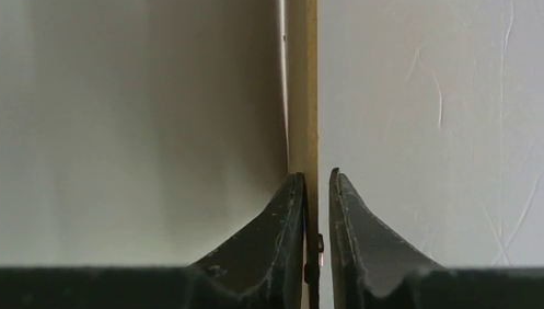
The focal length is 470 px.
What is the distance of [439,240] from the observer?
57.8 centimetres

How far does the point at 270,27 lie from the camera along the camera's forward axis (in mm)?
498

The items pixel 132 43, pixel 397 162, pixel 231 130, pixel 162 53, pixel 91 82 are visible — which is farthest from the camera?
pixel 397 162

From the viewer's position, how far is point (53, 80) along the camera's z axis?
273mm

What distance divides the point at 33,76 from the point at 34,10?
0.04m

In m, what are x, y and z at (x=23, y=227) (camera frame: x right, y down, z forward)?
(-0.128, 0.037, 0.263)

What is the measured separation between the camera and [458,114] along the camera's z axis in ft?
1.77

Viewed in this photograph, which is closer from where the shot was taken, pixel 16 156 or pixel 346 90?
pixel 16 156

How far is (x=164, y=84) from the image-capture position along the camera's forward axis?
0.35 meters

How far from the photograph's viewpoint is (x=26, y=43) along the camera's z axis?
0.26 meters

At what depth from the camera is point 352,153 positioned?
60.5 centimetres

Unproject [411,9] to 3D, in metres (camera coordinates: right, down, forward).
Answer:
(0.166, -0.172, 0.540)

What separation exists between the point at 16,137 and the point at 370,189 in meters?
0.44

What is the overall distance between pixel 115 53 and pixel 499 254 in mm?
481

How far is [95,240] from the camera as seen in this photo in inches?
12.00

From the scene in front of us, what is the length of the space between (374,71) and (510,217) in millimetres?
238

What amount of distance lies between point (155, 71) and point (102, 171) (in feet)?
0.27

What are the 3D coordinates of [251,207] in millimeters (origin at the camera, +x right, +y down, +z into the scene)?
(-19, 52, 475)

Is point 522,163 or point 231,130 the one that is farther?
point 522,163

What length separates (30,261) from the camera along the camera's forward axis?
0.27 metres

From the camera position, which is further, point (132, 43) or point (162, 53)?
point (162, 53)

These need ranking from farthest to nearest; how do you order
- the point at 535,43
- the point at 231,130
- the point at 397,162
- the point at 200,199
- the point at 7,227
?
the point at 397,162 > the point at 535,43 > the point at 231,130 > the point at 200,199 > the point at 7,227

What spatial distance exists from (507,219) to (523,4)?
0.25 meters
